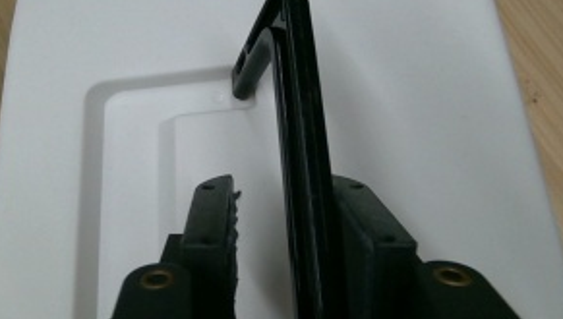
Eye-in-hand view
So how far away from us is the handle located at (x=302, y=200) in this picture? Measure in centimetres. The camera is 9.1 cm from the handle located at (x=302, y=200).
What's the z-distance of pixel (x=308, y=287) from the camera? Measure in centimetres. That's 8.6 cm.
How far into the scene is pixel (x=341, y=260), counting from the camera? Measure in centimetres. I'd say 8.6 cm.
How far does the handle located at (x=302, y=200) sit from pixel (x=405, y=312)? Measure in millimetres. Straight line: 30 mm.
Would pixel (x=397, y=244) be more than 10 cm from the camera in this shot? no
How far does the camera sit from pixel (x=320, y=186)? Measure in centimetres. About 9.0 cm from the camera.
